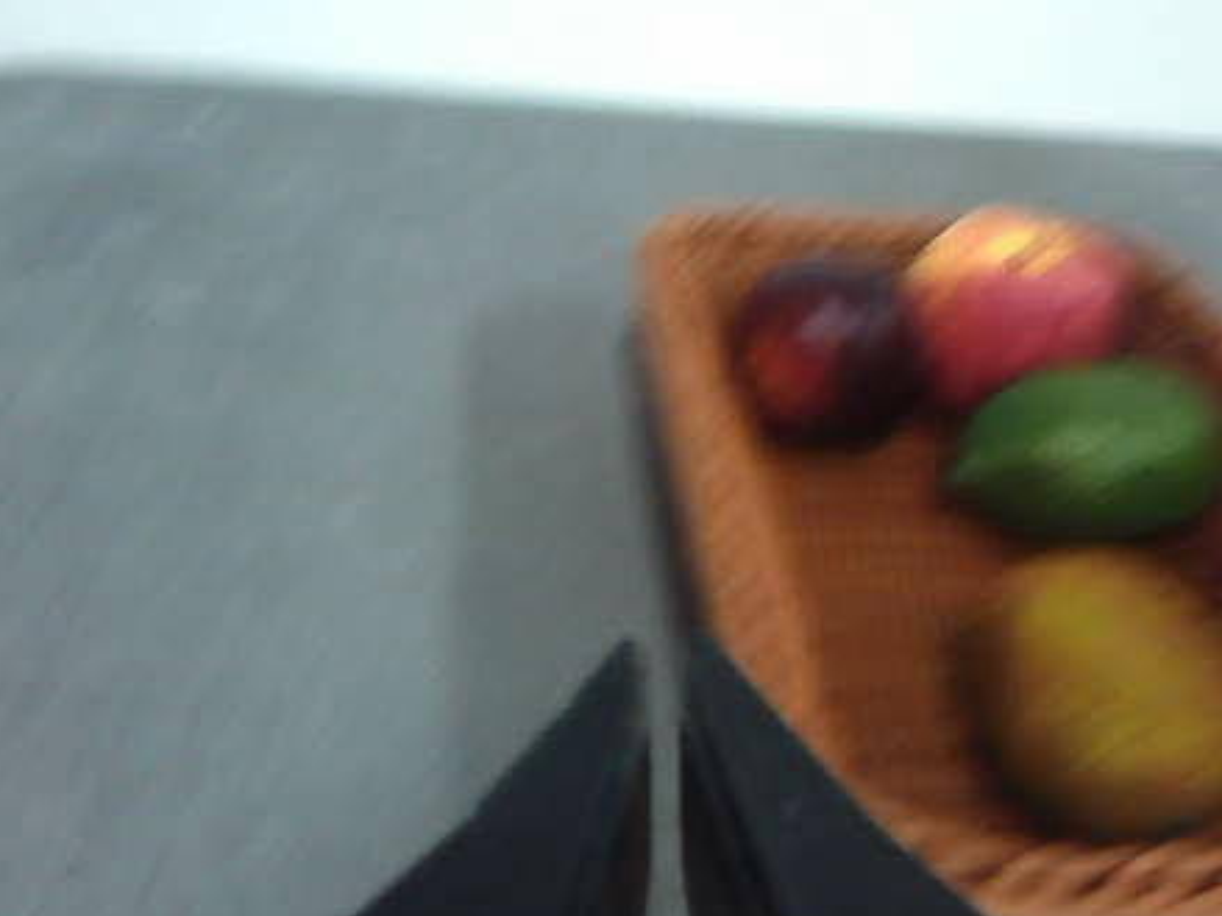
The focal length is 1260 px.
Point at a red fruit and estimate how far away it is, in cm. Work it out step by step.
Location: (822, 341)
Edge pixels: (812, 258), (835, 443)
Apparent size = √((835 − 812)² + (443 − 258)²) = 186 px
True size ≈ 5.9 cm
Distance from the camera = focal length × true size ÷ apparent size = 1260 × 5.9 ÷ 186 = 40.0 cm
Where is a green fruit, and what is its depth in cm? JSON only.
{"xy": [1106, 452], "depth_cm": 35.5}
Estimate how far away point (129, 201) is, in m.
0.54
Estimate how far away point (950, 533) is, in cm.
38.4
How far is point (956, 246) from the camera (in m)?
0.41
